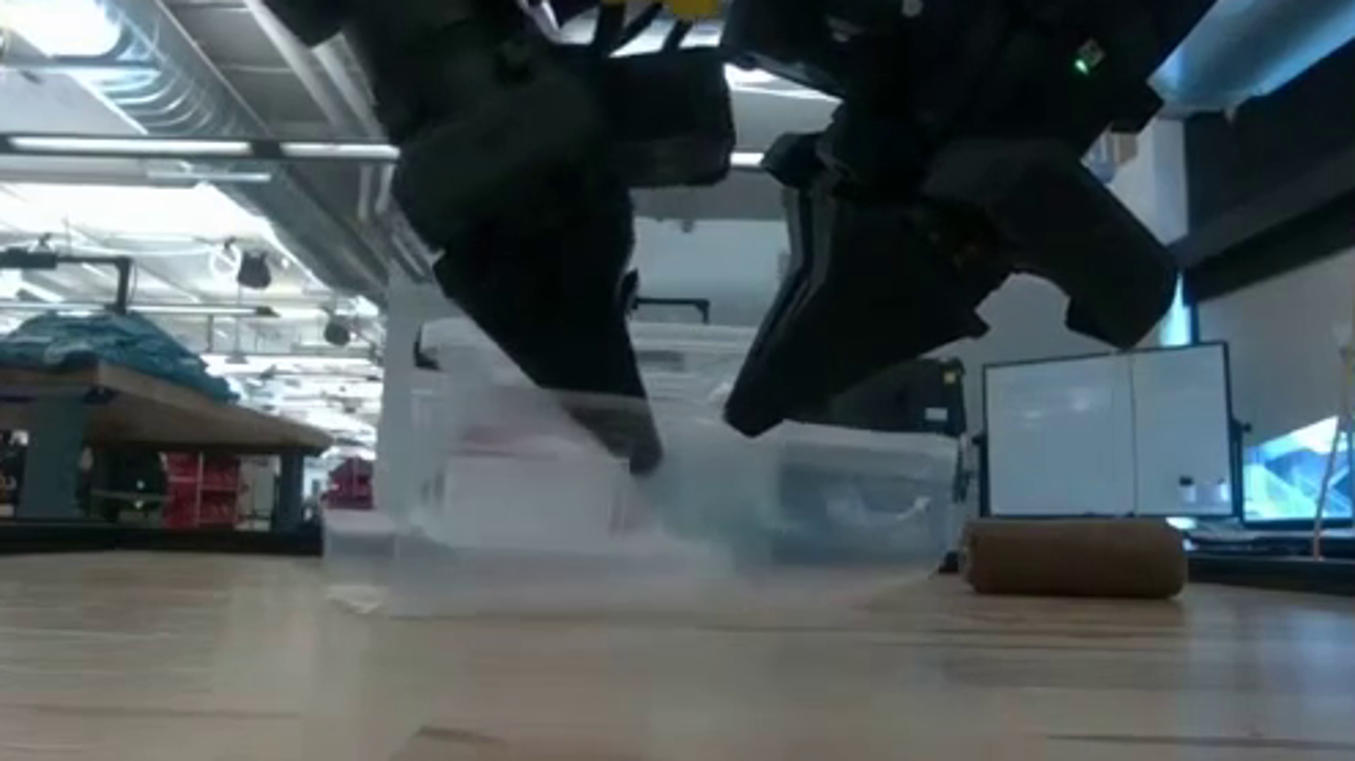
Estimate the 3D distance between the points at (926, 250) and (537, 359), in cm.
11.8
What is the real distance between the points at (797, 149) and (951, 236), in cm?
10.2
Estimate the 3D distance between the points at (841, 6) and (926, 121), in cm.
4.2
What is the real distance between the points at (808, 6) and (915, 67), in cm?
3.6
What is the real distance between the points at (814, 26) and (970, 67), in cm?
4.6
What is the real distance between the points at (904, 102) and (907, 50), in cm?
1.3
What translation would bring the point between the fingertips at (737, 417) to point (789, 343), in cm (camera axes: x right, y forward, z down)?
1.3, -2.1, -2.2
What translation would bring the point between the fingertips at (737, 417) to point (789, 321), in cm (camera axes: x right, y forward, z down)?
1.3, -2.1, -2.9
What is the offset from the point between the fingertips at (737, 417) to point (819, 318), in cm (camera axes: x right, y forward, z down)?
2.1, -2.4, -2.9
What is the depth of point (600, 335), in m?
0.283
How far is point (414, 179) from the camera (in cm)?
22.0
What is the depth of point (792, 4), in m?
0.231
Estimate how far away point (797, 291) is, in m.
0.287
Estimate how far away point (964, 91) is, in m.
0.238
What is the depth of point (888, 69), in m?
0.239
